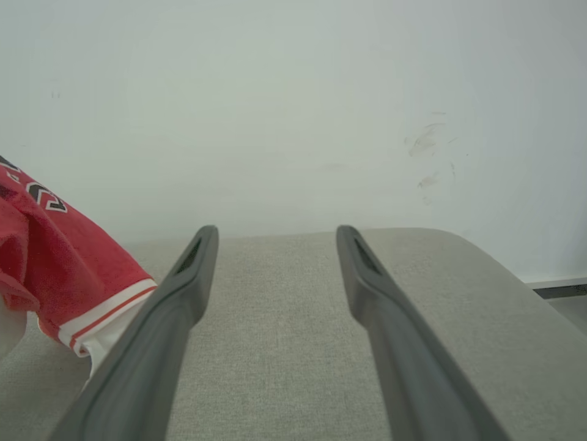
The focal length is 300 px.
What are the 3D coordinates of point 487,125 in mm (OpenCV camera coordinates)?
(396, -194, 626)

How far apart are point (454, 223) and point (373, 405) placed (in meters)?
0.584

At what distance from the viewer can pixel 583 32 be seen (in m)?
0.563

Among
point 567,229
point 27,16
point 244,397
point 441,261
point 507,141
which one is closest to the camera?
point 244,397

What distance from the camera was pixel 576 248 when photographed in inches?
30.58

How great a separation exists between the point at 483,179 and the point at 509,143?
8.7 cm

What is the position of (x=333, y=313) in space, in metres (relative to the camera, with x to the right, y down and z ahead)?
(0.043, 0.101, 0.329)

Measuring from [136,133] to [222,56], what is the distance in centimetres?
23.0

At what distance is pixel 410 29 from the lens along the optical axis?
54.2cm

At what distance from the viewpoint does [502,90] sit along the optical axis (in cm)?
59.8

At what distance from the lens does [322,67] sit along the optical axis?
1.827 feet

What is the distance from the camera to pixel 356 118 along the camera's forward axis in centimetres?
60.0

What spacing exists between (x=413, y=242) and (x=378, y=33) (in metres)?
0.378

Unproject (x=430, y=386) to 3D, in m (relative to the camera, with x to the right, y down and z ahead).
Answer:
(0.027, 0.032, 0.059)

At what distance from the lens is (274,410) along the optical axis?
23.7 centimetres

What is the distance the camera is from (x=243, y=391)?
0.817 feet

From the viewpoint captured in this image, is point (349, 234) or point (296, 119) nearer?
point (349, 234)

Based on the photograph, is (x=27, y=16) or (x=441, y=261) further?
(x=27, y=16)

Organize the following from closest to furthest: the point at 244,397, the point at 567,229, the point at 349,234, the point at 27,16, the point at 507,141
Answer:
the point at 349,234 < the point at 244,397 < the point at 27,16 < the point at 507,141 < the point at 567,229

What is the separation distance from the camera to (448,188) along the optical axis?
678mm

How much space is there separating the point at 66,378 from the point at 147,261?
20.0 cm

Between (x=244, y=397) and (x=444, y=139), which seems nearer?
(x=244, y=397)

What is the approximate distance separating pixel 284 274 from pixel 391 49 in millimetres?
459
